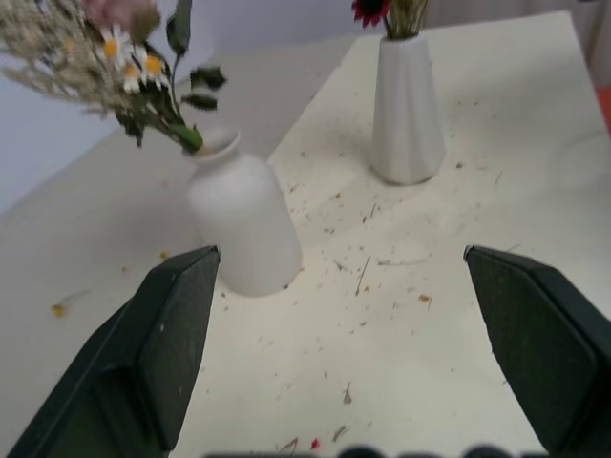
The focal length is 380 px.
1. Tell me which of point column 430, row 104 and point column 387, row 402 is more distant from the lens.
The more distant is point column 430, row 104.
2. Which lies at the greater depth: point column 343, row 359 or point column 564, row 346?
Point column 343, row 359, by depth.
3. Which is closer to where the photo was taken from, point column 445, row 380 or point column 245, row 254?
The nearer one is point column 445, row 380.
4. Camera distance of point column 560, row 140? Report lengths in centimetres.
Somewhere near 38.7cm.
